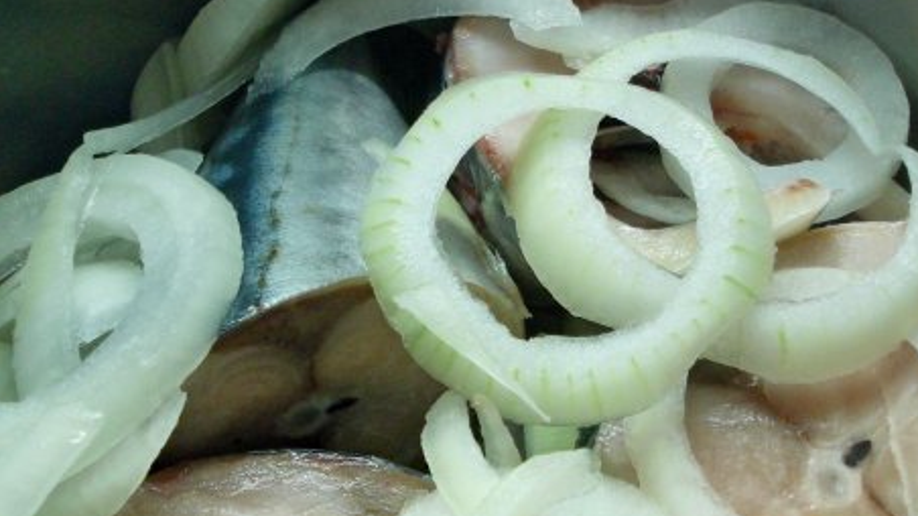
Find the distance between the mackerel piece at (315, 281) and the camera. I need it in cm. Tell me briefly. It's about 29.0 centimetres away.
